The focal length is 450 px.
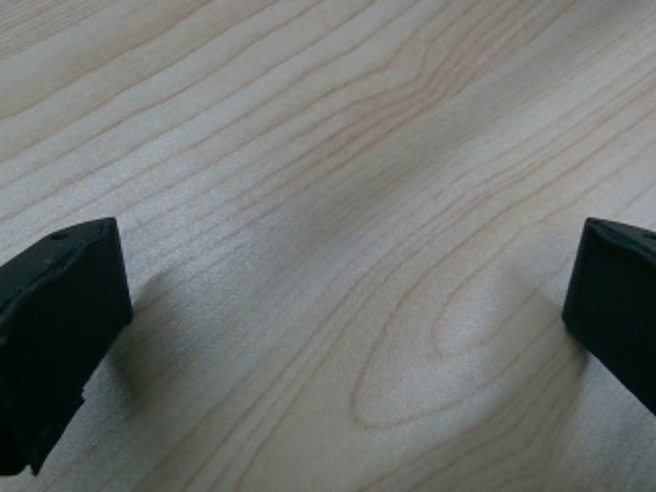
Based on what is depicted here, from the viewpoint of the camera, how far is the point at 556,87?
0.448 ft

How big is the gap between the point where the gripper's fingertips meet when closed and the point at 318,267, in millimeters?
10

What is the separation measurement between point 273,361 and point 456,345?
0.044m

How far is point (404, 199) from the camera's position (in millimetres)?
122

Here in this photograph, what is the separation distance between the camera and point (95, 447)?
0.095 meters

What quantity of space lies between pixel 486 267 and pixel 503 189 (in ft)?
0.079

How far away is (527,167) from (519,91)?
0.026 m

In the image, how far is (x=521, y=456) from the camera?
0.098m

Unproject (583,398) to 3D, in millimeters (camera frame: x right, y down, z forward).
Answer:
(59, 35, 103)

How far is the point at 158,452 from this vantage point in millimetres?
96

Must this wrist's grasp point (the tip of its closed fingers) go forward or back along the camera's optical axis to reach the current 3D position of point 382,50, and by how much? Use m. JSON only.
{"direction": "forward", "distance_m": 0.028}

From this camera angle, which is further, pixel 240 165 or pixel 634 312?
pixel 240 165

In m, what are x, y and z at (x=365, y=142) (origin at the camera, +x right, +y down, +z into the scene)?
(0.011, -0.030, 0.128)

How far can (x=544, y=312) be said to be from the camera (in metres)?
0.111

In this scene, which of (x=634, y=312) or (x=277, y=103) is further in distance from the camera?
(x=277, y=103)

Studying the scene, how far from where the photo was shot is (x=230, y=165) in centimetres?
12.3

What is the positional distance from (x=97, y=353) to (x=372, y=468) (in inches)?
2.42

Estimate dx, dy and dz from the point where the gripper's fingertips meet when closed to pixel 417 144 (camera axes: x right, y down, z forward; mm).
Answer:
(19, -31, 17)

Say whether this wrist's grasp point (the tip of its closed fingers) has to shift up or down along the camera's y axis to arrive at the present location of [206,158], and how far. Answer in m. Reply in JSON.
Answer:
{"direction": "up", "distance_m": 0.026}

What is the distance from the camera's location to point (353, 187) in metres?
0.122

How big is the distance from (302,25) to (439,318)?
0.100 metres

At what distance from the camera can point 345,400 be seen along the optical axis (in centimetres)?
10.2

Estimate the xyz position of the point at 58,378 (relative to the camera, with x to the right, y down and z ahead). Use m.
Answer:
(-0.040, 0.020, 0.065)

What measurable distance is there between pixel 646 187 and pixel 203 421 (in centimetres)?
13.2
